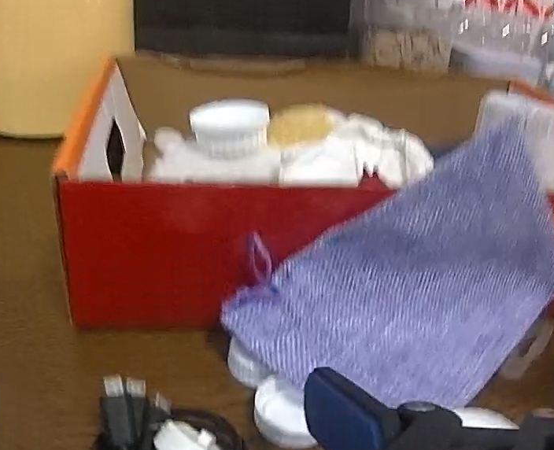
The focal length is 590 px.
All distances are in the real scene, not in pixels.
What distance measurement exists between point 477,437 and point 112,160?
0.252 meters

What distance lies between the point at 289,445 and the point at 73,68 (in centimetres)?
34.1

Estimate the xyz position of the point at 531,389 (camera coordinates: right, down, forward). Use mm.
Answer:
(113, 69, 231)

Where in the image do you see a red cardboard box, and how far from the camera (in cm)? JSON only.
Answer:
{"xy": [154, 257], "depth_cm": 22.2}

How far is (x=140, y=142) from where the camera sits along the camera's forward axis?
41.3 cm

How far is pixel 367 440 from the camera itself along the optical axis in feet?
0.375

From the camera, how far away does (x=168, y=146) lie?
1.026ft

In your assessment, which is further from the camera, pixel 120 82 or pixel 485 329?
pixel 120 82

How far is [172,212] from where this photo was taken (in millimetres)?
213

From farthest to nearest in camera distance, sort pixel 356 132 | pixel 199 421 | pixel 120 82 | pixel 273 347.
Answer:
pixel 120 82, pixel 356 132, pixel 273 347, pixel 199 421

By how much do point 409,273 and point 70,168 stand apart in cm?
14.2

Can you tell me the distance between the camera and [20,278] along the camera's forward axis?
26.9 centimetres

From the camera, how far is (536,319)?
0.258 m

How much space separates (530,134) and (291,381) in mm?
257

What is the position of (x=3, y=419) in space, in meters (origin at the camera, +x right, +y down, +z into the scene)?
(-0.096, 0.071, 0.188)

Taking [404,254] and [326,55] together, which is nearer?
[404,254]

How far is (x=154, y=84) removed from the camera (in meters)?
0.413

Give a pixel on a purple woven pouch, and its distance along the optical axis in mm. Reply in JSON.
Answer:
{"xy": [398, 304], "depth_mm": 240}

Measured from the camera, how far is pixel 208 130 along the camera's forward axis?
0.963ft
